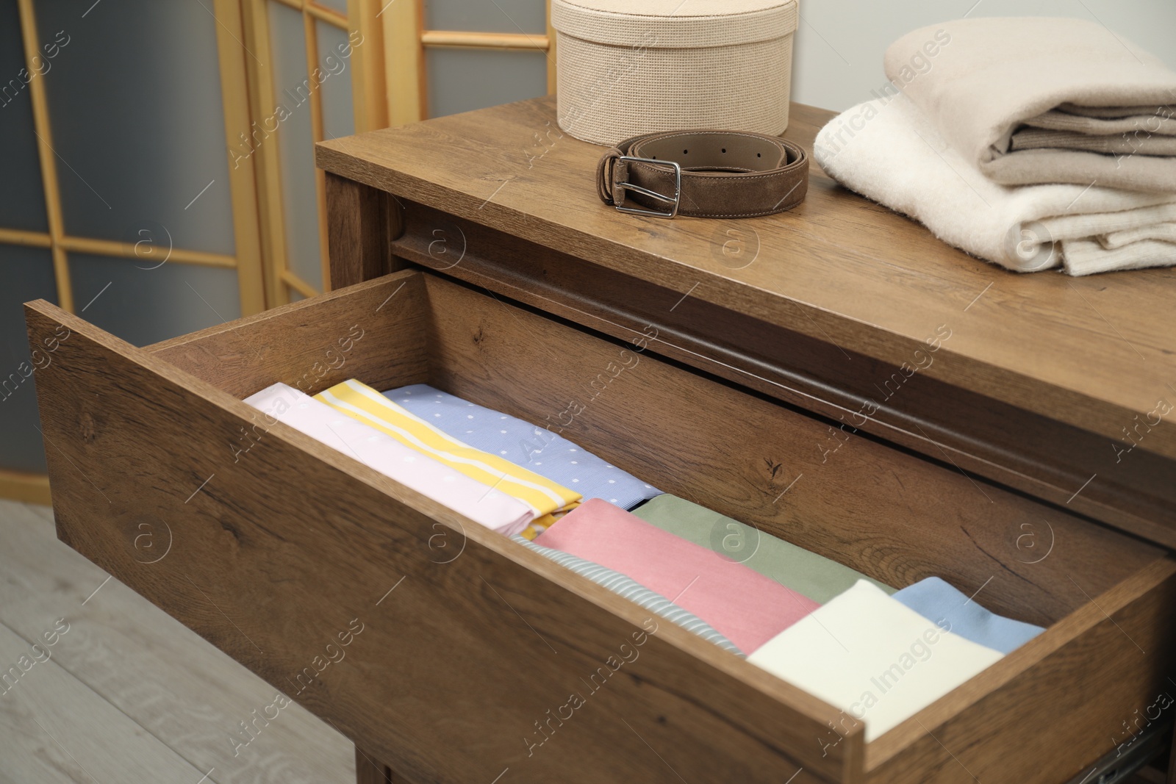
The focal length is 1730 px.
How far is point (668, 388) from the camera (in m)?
1.185
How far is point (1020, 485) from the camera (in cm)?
100.8
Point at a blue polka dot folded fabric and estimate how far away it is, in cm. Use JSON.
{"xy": [525, 446], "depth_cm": 125.4}
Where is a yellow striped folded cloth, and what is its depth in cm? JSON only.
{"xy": [450, 449], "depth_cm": 122.0}
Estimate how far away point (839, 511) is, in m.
1.113
